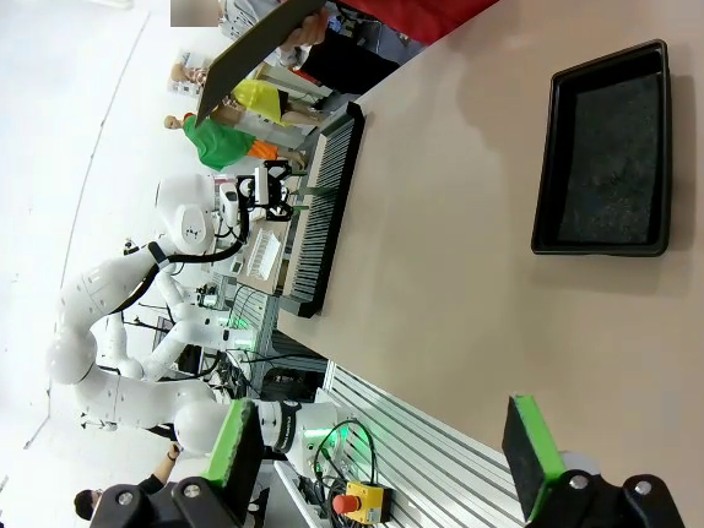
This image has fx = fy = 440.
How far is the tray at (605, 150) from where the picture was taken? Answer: approx. 33.9 centimetres
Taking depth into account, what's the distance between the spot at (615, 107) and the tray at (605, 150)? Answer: approx. 4.4 centimetres
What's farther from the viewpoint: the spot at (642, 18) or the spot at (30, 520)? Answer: the spot at (30, 520)
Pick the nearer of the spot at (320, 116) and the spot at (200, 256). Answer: the spot at (200, 256)
